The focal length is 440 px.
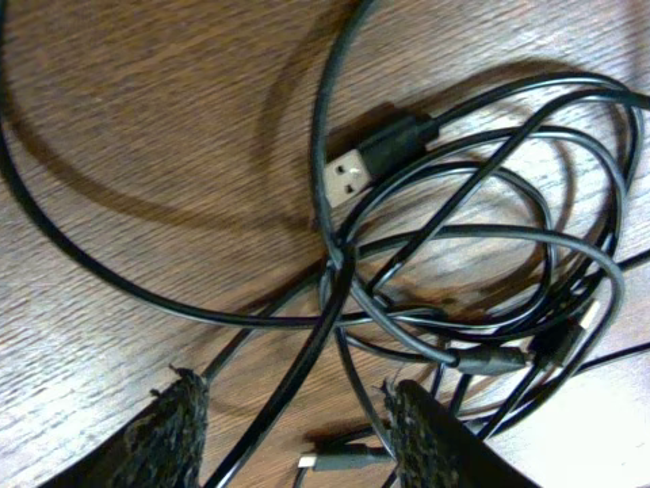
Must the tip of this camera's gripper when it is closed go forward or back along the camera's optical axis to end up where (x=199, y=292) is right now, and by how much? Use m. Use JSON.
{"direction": "forward", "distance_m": 0.039}

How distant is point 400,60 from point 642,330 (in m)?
0.19

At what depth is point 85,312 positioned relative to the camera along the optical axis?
126 mm

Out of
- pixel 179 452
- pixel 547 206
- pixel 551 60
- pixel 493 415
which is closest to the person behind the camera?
pixel 179 452

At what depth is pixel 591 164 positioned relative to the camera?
152 mm

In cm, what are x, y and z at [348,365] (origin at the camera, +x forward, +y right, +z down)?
(16.3, 0.9, 4.5)

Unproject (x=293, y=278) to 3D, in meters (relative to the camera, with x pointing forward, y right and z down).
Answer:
(0.141, -0.010, 0.011)

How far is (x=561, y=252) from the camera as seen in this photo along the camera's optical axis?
6.71 inches

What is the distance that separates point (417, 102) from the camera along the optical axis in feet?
0.40

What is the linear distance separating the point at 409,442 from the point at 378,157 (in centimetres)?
7.1

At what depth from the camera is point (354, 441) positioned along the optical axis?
0.651 ft

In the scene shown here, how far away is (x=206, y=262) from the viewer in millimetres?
129

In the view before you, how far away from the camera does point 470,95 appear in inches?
4.94

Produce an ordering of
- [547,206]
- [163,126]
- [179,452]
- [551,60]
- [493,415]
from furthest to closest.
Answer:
[493,415] → [547,206] → [551,60] → [163,126] → [179,452]

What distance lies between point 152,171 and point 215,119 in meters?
0.02

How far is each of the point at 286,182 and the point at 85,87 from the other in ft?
0.18

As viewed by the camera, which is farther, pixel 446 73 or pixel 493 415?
pixel 493 415

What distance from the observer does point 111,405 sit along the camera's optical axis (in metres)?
0.15

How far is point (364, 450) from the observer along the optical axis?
19.8cm

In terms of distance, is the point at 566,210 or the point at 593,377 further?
the point at 593,377

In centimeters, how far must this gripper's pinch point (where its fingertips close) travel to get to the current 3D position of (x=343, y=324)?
5.8

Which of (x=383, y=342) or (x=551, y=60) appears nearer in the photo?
(x=551, y=60)

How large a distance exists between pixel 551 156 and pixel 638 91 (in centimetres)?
3.2

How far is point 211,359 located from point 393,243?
0.239 ft

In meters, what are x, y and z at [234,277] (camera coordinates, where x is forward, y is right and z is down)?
(0.134, -0.028, 0.010)

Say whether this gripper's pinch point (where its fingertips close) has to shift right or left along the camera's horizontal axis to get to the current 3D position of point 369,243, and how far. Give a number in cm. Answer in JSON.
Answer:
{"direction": "right", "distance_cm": 1.9}

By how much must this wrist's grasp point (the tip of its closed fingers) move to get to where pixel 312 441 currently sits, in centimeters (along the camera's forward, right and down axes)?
(9.5, -0.1, 5.2)
